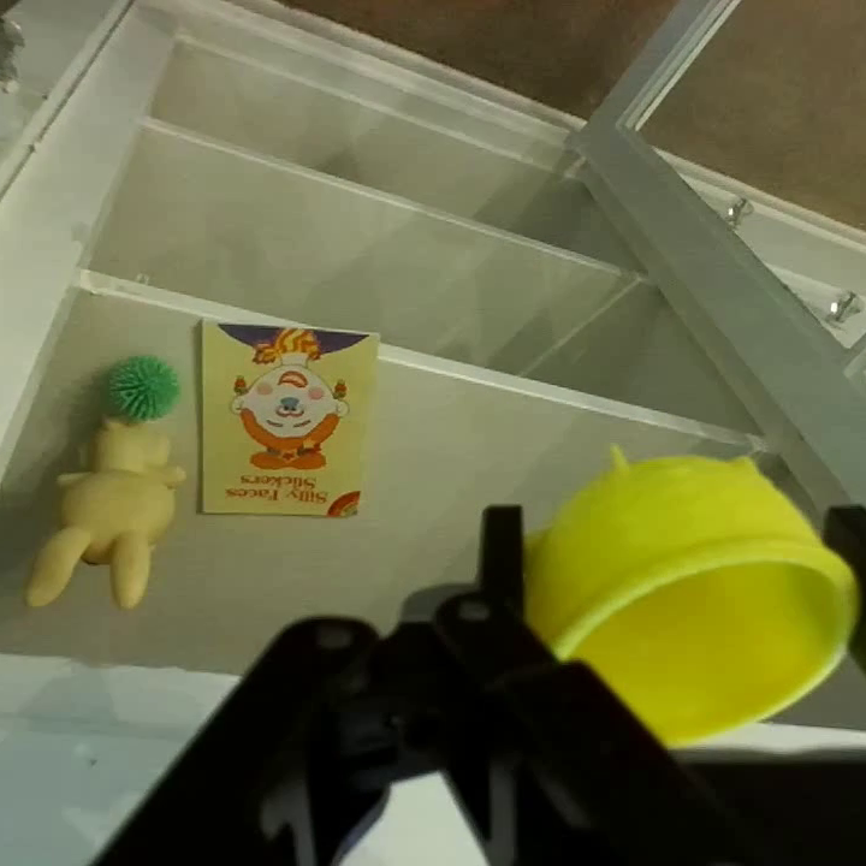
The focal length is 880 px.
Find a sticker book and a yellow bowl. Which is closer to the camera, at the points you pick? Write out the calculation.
Sticker book: pixel (285, 422), depth ≈ 56.1 cm
Yellow bowl: pixel (689, 529), depth ≈ 15.0 cm
Comparison: 15.0 < 56.1
Answer: yellow bowl
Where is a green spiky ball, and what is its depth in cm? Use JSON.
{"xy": [143, 387], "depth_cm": 50.4}
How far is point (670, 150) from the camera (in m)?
1.229
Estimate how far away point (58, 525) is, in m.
0.476
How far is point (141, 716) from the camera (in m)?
0.250
